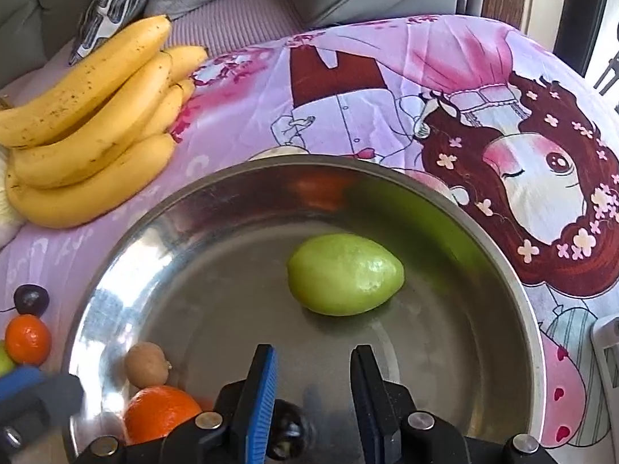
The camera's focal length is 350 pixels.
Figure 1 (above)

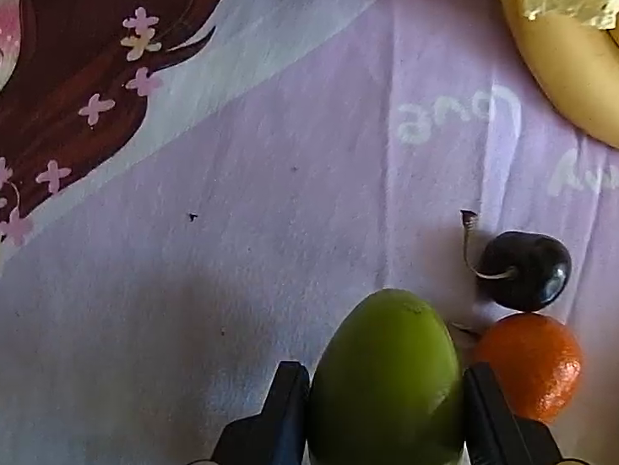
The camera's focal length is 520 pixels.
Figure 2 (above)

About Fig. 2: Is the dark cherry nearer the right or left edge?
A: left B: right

B

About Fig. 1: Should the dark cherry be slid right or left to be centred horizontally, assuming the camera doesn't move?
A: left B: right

B

